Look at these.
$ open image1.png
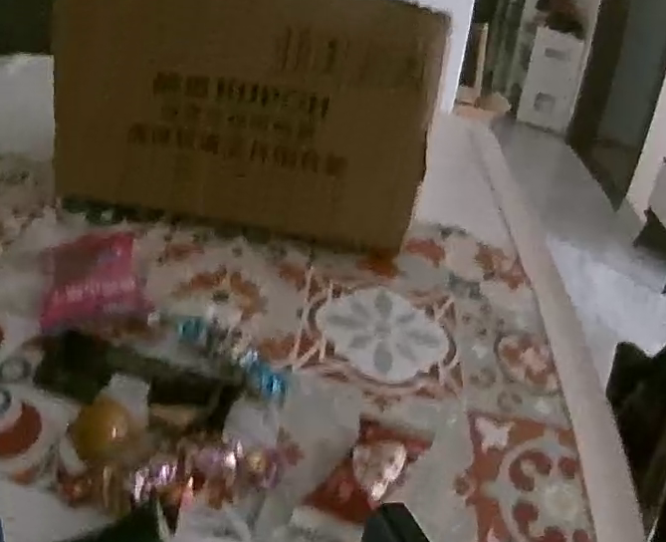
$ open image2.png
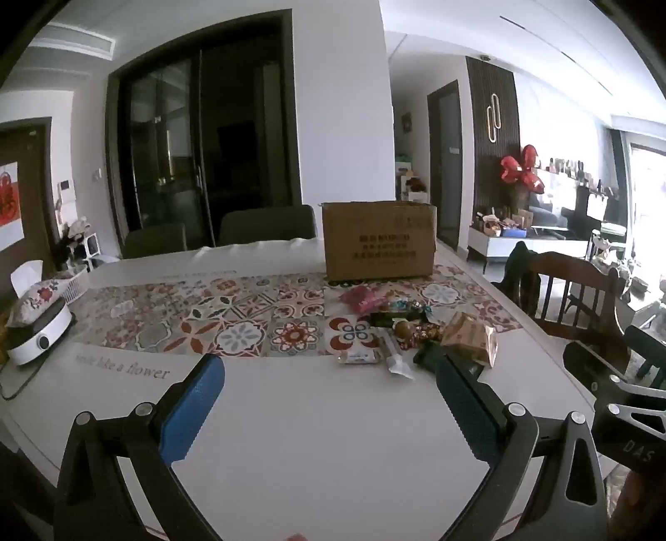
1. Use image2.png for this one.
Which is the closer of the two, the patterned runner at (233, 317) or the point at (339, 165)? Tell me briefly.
Going with the patterned runner at (233, 317).
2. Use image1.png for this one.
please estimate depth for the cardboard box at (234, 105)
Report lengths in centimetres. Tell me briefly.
34.3 cm from the camera.
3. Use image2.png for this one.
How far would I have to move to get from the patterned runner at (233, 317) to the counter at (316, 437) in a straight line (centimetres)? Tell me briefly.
28.3 cm
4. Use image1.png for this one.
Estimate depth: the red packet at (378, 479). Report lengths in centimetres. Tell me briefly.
22.6 cm.
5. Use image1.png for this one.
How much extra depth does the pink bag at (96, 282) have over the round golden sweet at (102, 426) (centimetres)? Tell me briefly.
Just about 7.2 cm.
